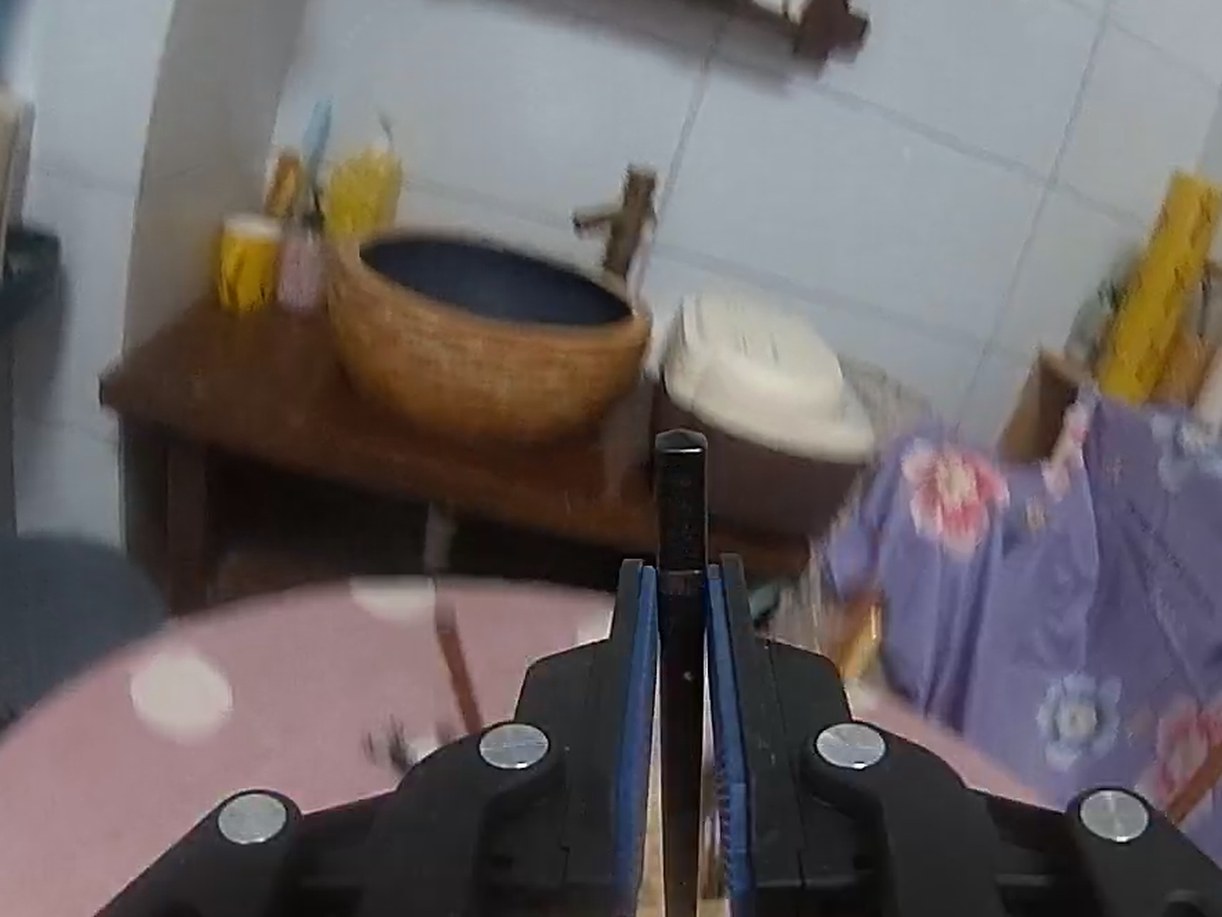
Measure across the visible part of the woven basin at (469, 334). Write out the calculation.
Actual span ≈ 34.7 cm
Edge pixels: (328, 303), (635, 380)
Apparent span = √((635 - 328)² + (380 - 303)²) = 317 px
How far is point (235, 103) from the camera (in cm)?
92.5
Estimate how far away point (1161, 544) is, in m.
0.96
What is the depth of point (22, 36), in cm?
65.0
